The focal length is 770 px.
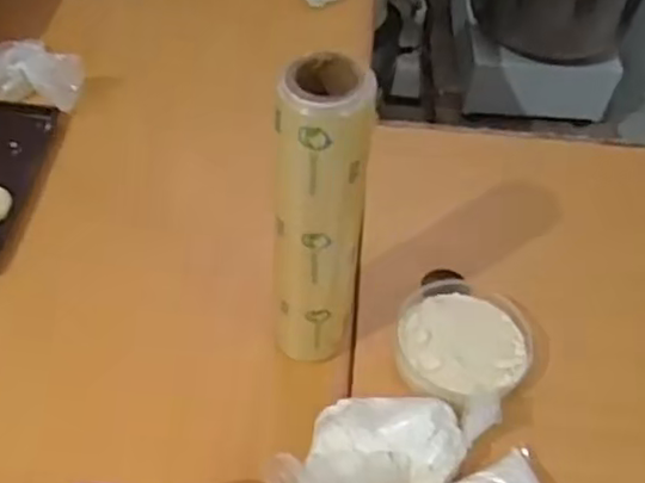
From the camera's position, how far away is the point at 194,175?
0.854 metres

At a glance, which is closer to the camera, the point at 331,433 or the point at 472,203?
the point at 331,433

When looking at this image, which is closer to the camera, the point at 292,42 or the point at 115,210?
the point at 115,210

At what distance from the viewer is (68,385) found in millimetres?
703

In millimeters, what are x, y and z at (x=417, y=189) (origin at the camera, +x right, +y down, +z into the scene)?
(106, -59, 874)

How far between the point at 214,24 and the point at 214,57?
65 millimetres

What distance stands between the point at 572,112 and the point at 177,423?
4.655 ft

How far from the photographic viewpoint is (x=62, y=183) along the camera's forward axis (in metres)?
0.831

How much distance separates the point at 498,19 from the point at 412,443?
131.8 cm

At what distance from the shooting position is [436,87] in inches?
75.07

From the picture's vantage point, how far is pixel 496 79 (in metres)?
1.782

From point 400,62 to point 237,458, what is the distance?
1396 mm

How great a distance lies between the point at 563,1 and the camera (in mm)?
1657

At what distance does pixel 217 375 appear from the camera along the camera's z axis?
0.709 m

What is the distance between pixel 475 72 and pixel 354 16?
0.848 m

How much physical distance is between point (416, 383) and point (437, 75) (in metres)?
1.414

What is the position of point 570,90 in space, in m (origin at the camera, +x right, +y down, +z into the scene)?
(0.559, -0.343, 1.799)

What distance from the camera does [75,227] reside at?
803 mm

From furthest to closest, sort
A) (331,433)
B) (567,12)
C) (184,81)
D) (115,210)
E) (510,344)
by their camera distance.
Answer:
(567,12) > (184,81) > (115,210) > (510,344) > (331,433)

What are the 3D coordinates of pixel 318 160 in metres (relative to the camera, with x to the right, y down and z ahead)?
(-0.003, -0.053, 0.503)

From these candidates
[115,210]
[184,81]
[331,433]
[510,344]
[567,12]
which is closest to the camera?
[331,433]

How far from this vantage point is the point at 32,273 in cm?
77.1
